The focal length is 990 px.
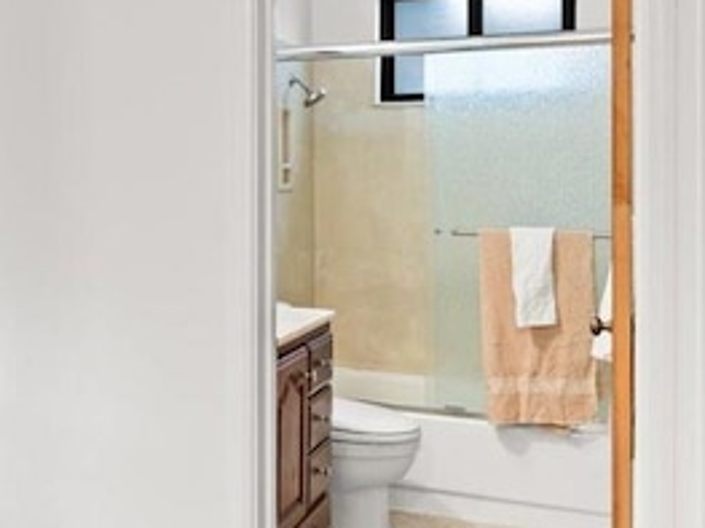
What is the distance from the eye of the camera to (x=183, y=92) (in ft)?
7.18

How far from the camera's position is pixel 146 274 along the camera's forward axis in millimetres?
2219

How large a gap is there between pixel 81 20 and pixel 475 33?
110 inches

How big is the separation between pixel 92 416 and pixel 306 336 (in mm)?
1012

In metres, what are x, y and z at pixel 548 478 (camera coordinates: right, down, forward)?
(0.78, 0.88, 4.22)

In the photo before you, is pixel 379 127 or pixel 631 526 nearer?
pixel 631 526

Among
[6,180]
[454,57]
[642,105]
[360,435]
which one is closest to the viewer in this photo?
[642,105]

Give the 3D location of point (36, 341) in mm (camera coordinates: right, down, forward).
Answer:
(-763, 187, 2311)

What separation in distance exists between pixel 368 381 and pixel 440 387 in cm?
33

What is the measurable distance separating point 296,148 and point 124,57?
93.0 inches

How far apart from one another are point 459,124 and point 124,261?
248cm

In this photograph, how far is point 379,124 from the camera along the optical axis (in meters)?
4.62

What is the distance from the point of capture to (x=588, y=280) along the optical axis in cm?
419

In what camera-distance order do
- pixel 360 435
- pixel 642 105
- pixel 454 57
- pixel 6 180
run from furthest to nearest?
pixel 454 57
pixel 360 435
pixel 6 180
pixel 642 105

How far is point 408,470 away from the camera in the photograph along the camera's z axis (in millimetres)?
4090

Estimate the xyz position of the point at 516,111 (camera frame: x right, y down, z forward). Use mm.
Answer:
(654, -626, 4338)

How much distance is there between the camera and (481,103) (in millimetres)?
4402

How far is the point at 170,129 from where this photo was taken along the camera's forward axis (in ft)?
7.21

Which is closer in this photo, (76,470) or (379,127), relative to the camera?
(76,470)

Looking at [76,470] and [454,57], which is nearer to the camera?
[76,470]

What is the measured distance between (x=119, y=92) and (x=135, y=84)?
4 cm

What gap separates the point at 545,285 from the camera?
422 centimetres

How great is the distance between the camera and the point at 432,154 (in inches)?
178
